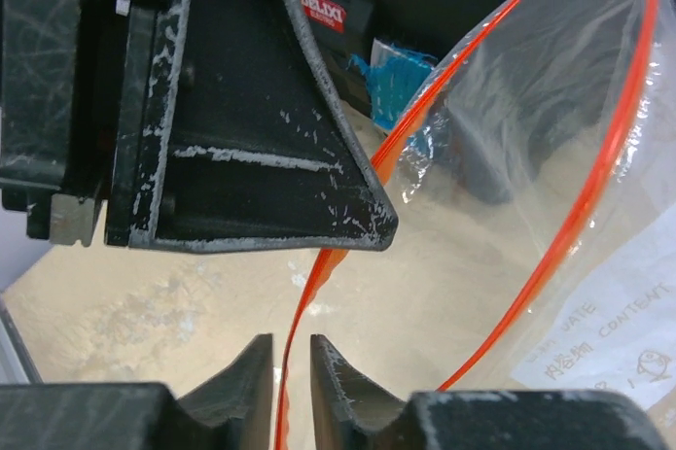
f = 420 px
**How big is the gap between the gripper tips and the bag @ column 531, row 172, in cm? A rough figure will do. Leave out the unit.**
34

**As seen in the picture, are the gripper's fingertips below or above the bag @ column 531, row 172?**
below

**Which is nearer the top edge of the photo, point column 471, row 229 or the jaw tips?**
point column 471, row 229

